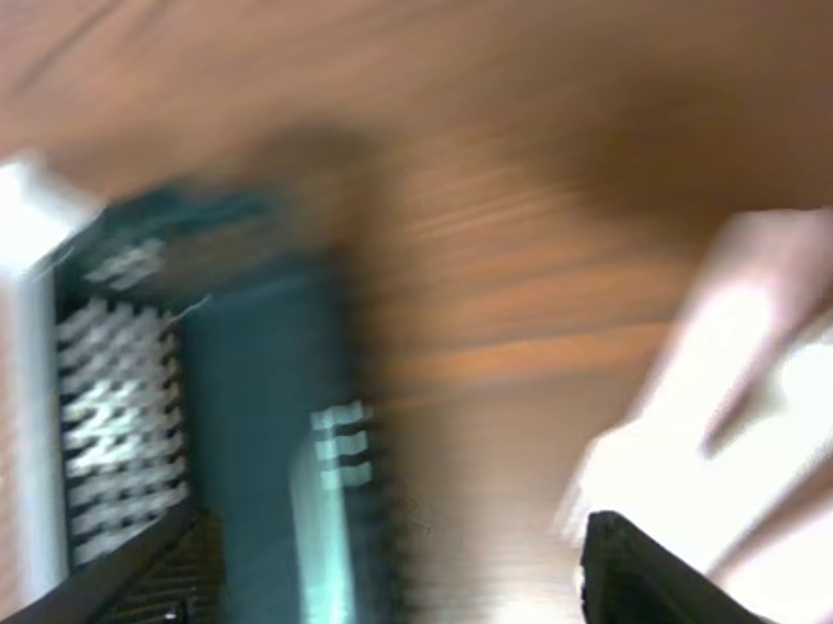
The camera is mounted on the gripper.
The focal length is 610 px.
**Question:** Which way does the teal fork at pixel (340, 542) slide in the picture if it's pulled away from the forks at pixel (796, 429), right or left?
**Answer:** left

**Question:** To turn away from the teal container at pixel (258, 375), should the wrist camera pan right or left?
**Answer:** right

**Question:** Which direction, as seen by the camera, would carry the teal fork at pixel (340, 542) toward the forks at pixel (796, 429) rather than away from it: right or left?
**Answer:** right

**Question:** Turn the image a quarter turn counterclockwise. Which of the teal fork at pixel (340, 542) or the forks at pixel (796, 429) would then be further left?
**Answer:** the forks

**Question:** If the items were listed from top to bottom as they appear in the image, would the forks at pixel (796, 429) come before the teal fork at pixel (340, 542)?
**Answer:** yes

